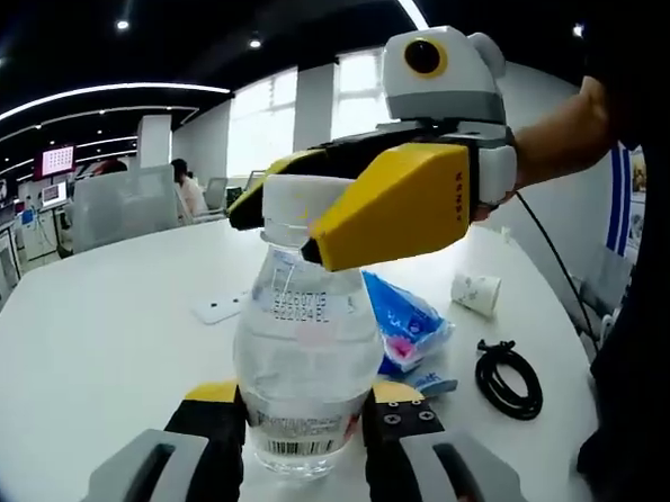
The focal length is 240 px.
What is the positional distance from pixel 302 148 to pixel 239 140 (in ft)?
5.584

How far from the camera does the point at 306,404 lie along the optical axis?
67 millimetres

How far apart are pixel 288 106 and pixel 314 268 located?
3957 millimetres

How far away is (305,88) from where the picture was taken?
2872mm

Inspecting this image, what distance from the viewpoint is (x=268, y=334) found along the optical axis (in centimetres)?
6.7

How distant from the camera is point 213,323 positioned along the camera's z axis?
278mm

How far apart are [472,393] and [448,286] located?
0.861 ft

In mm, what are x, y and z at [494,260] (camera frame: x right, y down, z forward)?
(500, 19, 626)

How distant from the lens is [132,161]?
3826 mm

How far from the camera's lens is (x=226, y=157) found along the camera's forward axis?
420.6 centimetres

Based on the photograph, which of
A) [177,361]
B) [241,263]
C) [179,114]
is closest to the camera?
[177,361]

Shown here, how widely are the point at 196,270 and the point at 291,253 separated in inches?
17.52

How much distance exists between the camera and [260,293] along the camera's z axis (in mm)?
71

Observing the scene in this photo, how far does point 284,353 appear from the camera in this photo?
66mm

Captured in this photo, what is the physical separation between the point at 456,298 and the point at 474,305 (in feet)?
0.118

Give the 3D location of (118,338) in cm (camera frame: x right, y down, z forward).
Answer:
(-29.0, 11.1, 20.7)

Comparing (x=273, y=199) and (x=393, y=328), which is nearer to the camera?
(x=273, y=199)

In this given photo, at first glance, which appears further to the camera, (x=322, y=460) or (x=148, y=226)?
(x=148, y=226)

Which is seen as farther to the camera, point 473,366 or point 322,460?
point 473,366

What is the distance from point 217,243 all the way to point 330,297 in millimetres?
615

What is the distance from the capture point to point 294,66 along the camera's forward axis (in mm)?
2930

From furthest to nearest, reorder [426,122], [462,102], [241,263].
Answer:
[241,263]
[426,122]
[462,102]

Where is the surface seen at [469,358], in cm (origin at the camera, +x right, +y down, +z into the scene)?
(17.0, 12.8, 24.2)
